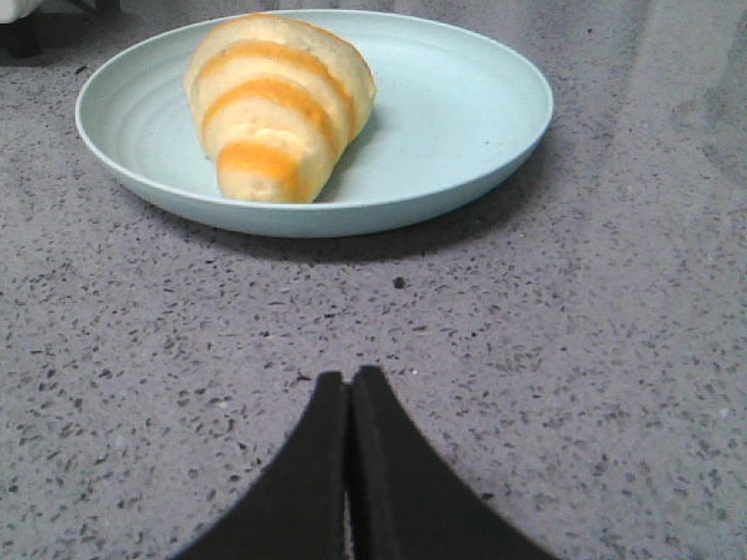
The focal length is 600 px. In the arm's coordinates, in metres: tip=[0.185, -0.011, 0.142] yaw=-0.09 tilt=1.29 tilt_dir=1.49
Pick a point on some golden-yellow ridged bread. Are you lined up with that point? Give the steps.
Golden-yellow ridged bread: pixel (280, 104)
Where the gripper would land if it went straight down: (367, 517)
Offset right in the image ≈ -0.025 m
Offset up in the image ≈ 0.135 m
Image right, in the arm's axes = (cos(yaw), sin(yaw)) = (cos(-0.09), sin(-0.09)) = (0.996, -0.090)
Image up, in the arm's axes = (-sin(yaw), cos(yaw)) = (0.090, 0.996)
Move = offset right × image right + offset up × image up = -0.025 × (0.996, -0.090) + 0.135 × (0.090, 0.996) = (-0.013, 0.137) m
New position = tip + move = (0.185, -0.011) + (-0.013, 0.137) = (0.172, 0.126) m
Length of the move = √((-0.013)² + 0.137²) = 0.138 m
Lined up (within 0.02 m)? 0.138 ≥ 0.02, so no
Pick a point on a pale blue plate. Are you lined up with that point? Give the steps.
Pale blue plate: pixel (463, 115)
Where the gripper would land if it went straight down: (367, 517)
Offset right in the image ≈ 0.053 m
Offset up in the image ≈ 0.198 m
Image right, in the arm's axes = (cos(yaw), sin(yaw)) = (cos(-0.09), sin(-0.09)) = (0.996, -0.090)
Image up, in the arm's axes = (-sin(yaw), cos(yaw)) = (0.090, 0.996)
Move = offset right × image right + offset up × image up = 0.053 × (0.996, -0.090) + 0.198 × (0.090, 0.996) = (0.071, 0.192) m
New position = tip + move = (0.185, -0.011) + (0.071, 0.192) = (0.256, 0.181) m
Length of the move = √(0.071² + 0.192²) = 0.205 m
Lined up (within 0.02 m)? 0.205 ≥ 0.02, so no
